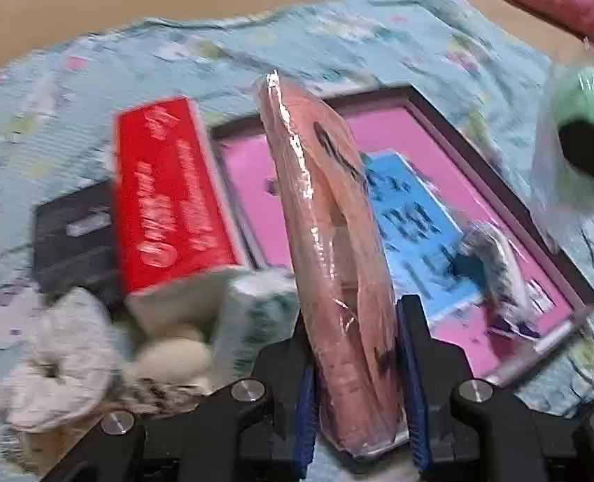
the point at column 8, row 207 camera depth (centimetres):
36.7
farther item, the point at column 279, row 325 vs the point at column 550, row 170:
point at column 279, row 325
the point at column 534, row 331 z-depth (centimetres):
29.1
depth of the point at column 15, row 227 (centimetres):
35.5
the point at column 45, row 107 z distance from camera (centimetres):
45.3
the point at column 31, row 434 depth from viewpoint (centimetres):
22.2
